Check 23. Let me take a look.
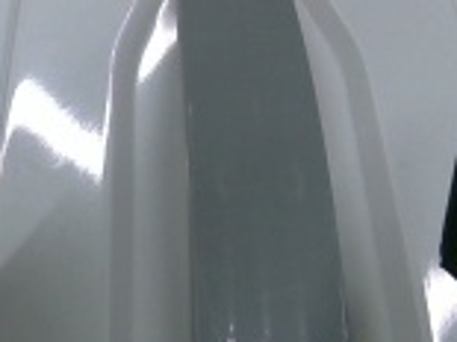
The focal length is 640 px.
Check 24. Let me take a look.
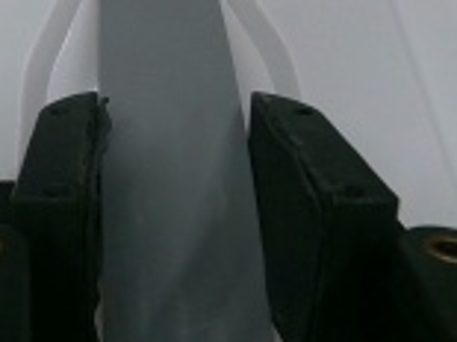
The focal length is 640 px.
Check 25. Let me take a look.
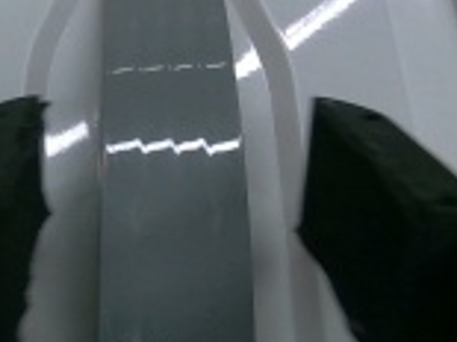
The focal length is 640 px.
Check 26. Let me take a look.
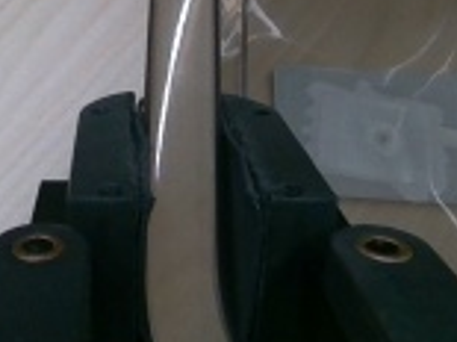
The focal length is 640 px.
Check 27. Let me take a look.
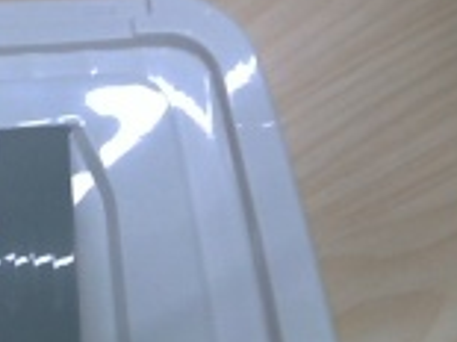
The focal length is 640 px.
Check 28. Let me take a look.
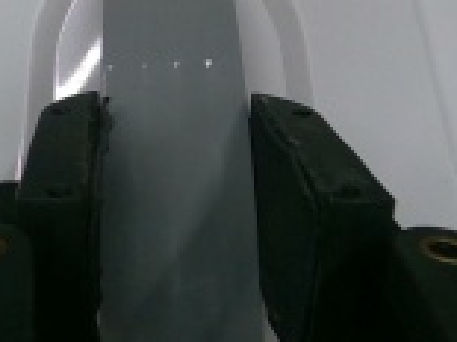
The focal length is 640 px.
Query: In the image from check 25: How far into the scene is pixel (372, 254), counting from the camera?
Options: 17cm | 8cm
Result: 8cm
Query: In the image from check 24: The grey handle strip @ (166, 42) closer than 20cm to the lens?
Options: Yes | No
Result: Yes
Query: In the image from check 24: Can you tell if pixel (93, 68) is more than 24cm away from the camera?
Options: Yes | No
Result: No
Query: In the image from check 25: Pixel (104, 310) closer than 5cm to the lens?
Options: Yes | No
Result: No
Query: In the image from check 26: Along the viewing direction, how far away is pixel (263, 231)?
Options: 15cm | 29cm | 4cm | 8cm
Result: 8cm
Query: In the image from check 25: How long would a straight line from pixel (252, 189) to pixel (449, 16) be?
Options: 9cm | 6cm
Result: 6cm
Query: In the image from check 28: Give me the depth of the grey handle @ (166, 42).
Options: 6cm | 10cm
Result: 10cm
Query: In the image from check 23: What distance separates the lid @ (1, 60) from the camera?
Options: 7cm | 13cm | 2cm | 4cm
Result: 13cm
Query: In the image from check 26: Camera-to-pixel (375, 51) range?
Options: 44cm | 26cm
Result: 26cm
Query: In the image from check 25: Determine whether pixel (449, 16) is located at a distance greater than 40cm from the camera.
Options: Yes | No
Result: No
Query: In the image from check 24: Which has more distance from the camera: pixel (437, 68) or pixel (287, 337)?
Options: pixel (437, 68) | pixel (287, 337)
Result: pixel (437, 68)
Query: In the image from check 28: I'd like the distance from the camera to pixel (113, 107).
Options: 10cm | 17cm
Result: 10cm
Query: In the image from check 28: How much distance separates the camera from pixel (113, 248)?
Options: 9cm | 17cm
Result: 9cm
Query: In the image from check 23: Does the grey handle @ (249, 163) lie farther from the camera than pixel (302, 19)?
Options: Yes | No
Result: No
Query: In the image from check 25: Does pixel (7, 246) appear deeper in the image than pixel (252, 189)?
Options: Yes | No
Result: No
